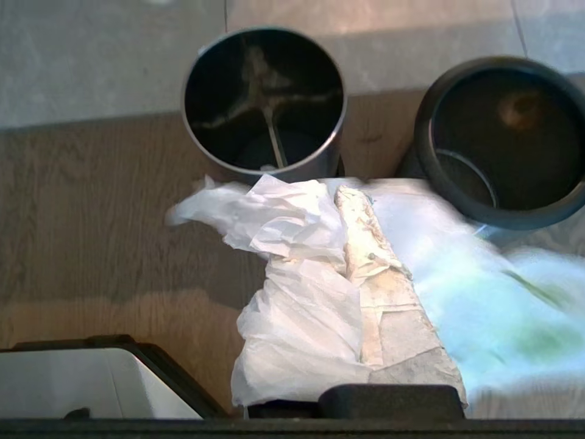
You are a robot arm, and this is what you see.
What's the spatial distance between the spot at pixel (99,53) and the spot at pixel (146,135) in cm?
23.0
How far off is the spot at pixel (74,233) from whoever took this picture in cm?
75.4
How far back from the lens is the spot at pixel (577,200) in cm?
41.4
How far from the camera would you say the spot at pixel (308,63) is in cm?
51.5
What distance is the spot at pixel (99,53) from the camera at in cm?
84.9
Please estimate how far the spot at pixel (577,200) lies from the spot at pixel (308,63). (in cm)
35.2
